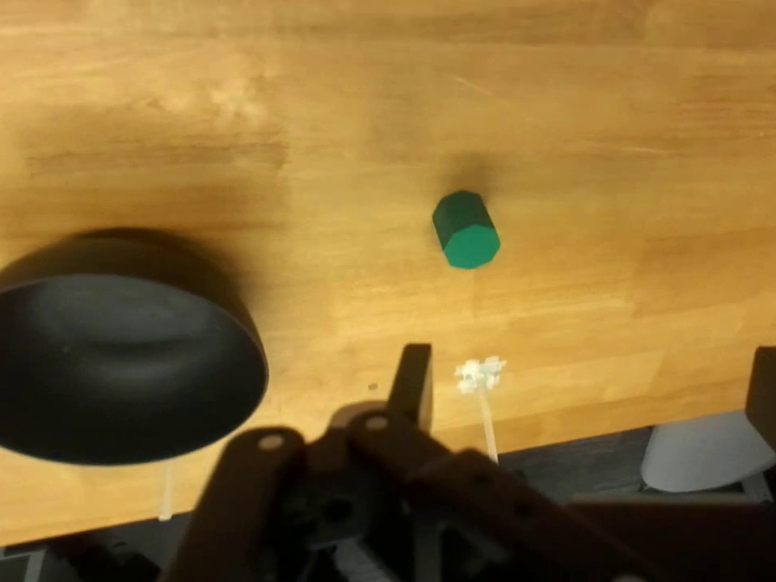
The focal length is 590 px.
How long is the green block physically?
(a) 5.1 cm
(b) 2.8 cm

a

Set the gripper width for the green block: how wide is it?
(a) 3.6 cm
(b) 9.3 cm
(c) 15.0 cm
(d) 5.8 cm

a

